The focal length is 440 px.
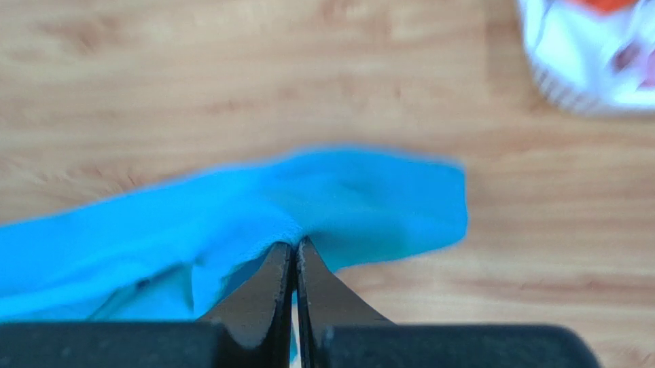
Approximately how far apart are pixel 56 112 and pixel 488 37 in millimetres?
496

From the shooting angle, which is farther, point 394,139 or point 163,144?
point 163,144

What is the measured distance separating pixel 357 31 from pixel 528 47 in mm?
188

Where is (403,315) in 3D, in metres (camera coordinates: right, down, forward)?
(0.067, 0.117, 0.393)

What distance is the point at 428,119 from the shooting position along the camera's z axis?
17.26 inches

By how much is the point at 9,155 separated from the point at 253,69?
317mm

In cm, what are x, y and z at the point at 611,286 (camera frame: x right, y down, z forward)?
(23.6, 8.6, 37.7)

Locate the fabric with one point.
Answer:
(175, 231)

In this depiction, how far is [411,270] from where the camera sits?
0.403 metres

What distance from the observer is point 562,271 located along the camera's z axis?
0.386m

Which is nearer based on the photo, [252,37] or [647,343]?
[647,343]

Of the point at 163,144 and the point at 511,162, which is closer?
the point at 511,162

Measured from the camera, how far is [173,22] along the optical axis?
51.7 centimetres

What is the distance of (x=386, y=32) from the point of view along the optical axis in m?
0.471

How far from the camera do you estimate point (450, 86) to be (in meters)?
0.444

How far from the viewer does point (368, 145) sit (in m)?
0.439

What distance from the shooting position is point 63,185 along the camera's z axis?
480mm

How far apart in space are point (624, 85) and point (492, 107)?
12.3 centimetres
